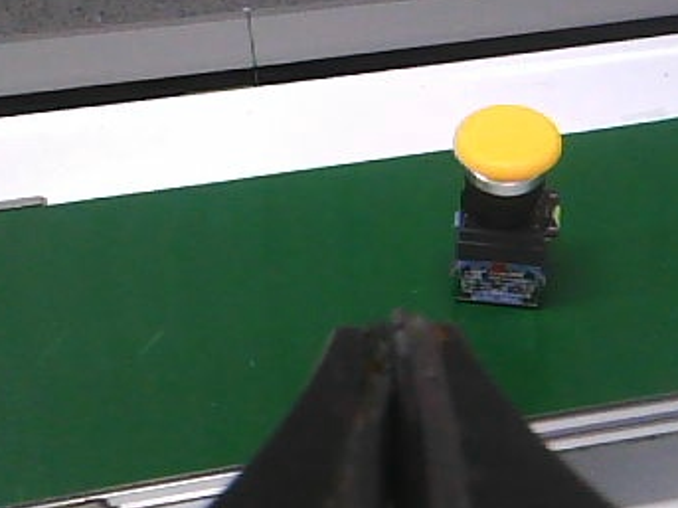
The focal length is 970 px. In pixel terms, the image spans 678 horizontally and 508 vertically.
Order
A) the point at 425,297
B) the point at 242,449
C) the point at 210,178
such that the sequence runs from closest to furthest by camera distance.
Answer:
the point at 242,449 → the point at 425,297 → the point at 210,178

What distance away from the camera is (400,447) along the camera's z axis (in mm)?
110

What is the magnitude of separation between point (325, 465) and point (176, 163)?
0.49m

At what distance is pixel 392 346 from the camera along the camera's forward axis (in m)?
0.11

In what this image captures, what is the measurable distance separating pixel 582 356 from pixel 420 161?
126 mm

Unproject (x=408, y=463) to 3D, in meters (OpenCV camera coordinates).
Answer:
(0.007, 0.022, 0.105)

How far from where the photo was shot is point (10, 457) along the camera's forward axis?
0.35 meters

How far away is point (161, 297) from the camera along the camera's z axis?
1.296 feet

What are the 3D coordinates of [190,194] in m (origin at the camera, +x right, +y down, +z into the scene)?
(-0.066, -0.027, 0.435)

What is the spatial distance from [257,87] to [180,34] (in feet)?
0.19

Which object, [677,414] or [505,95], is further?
[505,95]

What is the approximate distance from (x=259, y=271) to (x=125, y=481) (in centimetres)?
10.0

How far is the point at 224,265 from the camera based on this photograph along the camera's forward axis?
0.41 m

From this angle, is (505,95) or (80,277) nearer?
(80,277)

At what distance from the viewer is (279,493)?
8.1cm

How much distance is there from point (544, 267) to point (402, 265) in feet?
0.21

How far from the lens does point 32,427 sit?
35.6cm

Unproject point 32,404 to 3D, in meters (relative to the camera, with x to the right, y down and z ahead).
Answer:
(-0.110, 0.053, 0.364)

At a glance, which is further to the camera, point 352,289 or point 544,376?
point 352,289

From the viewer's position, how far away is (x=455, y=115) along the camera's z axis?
0.57 meters

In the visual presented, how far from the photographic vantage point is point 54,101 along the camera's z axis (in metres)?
0.61

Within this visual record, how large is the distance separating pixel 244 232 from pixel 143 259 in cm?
4.3

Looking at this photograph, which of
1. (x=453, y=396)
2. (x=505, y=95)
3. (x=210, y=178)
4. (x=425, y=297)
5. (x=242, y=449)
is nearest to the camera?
(x=453, y=396)
